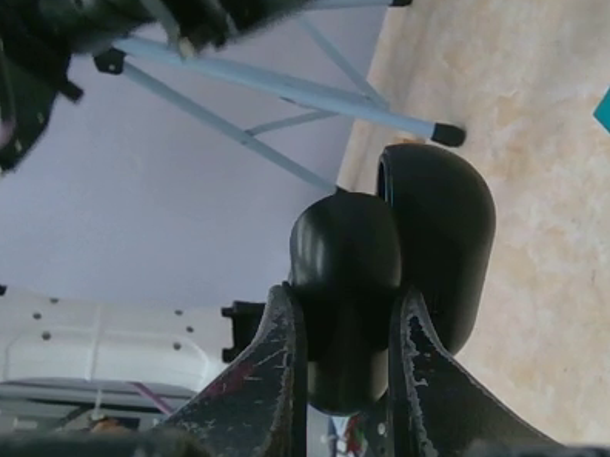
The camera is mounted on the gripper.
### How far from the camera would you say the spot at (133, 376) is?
0.576 m.

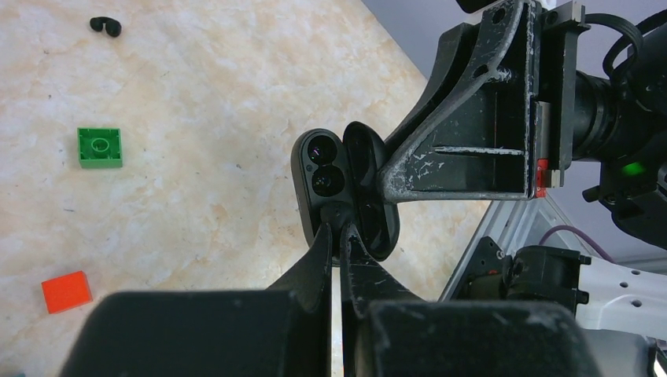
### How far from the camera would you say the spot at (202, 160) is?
0.363 m.

